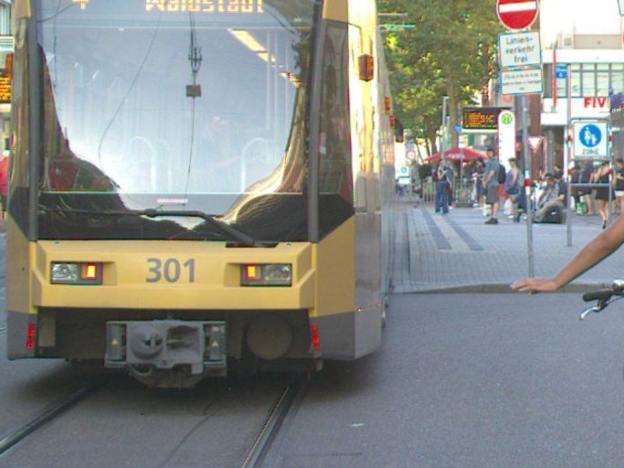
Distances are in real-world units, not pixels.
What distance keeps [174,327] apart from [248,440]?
2131 millimetres

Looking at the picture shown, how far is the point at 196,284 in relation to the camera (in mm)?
19556

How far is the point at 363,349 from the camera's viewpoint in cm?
2029

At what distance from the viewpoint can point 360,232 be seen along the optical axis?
2021cm

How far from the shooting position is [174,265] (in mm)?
19584

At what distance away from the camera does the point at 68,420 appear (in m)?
19.9

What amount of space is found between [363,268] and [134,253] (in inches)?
62.1

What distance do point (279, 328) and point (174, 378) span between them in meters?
0.87

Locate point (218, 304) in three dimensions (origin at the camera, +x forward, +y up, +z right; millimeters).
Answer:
(19543, -436, -580)

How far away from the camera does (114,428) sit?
18795 millimetres

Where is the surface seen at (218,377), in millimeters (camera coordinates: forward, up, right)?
(19278, -869, -569)

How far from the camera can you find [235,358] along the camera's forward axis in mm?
19354

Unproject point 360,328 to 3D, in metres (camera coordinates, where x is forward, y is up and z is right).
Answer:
(20.31, -0.61, 0.31)

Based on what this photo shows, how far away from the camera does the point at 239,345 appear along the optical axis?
19323 millimetres

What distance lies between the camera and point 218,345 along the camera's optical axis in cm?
1937

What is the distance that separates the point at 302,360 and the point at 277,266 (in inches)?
43.1
